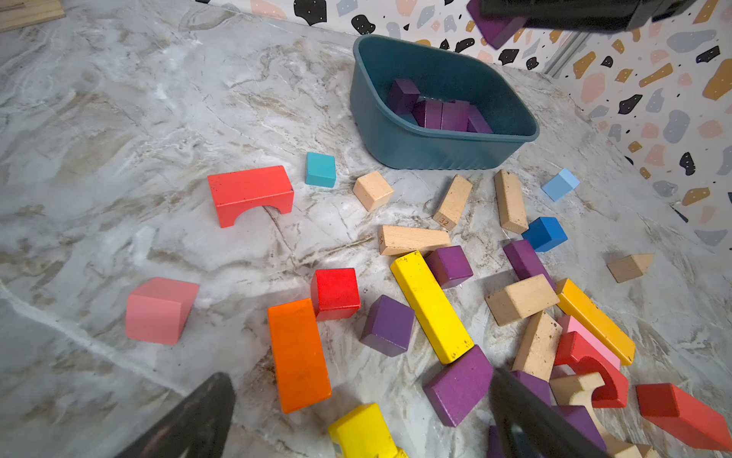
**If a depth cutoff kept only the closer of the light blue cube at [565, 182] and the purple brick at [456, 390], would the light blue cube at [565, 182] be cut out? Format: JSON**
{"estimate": "yes"}

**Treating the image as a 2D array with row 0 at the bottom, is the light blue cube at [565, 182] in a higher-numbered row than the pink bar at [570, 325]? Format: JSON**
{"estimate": "yes"}

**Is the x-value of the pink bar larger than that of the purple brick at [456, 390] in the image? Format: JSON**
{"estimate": "yes"}

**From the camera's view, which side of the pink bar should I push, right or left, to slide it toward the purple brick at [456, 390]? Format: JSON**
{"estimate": "right"}

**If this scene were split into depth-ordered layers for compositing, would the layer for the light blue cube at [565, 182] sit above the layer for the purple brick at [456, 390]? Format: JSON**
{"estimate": "no"}

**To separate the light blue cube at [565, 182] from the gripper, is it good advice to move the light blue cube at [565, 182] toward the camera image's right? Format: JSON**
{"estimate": "yes"}

